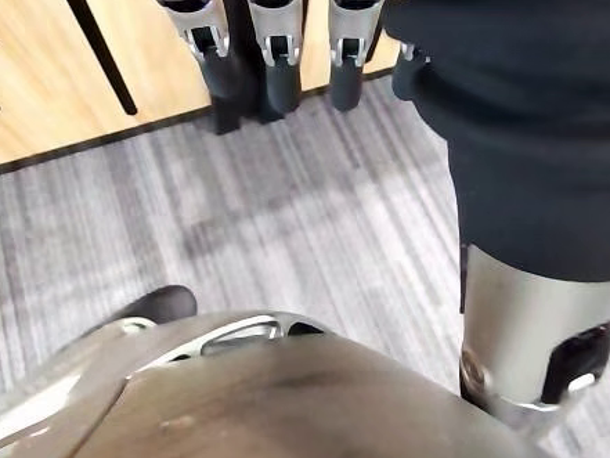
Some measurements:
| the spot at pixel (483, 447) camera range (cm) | 10.1 |
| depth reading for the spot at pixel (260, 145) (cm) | 68.0 |
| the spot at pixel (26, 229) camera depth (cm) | 61.3 |
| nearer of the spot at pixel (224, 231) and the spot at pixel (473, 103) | spot at pixel (473, 103) |
